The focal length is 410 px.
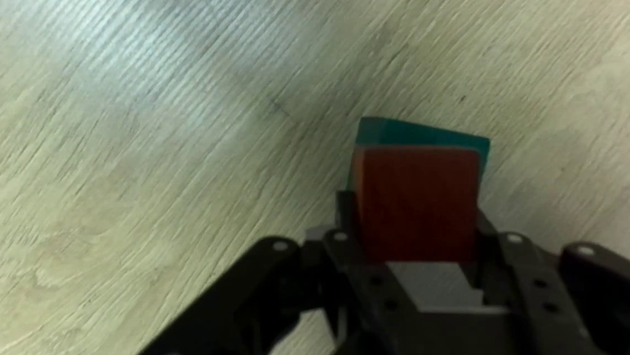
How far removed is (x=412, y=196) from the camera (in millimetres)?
141

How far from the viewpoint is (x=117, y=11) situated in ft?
0.660

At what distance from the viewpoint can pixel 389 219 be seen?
14.2cm

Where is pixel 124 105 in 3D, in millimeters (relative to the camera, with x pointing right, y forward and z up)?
(-97, 208, 36)

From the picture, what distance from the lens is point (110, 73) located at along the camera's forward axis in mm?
205

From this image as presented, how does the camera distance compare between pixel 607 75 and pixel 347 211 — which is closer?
pixel 347 211

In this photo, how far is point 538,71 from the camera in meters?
0.227

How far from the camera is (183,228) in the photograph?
221mm

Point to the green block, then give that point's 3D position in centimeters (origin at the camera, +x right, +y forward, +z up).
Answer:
(423,133), at (5.2, 19.3, 2.1)

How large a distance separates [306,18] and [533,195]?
0.164m

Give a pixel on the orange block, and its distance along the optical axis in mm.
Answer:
(418, 201), 141 mm

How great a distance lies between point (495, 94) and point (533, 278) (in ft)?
0.501

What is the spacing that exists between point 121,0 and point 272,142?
10.0 cm

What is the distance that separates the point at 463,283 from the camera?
241 mm

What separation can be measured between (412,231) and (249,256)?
5.8cm

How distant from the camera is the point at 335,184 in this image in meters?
0.225

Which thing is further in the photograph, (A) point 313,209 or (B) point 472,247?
(A) point 313,209

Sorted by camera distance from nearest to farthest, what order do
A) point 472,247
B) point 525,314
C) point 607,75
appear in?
point 525,314
point 472,247
point 607,75

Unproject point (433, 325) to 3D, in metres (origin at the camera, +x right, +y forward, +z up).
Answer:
(0.027, 0.091, -0.033)
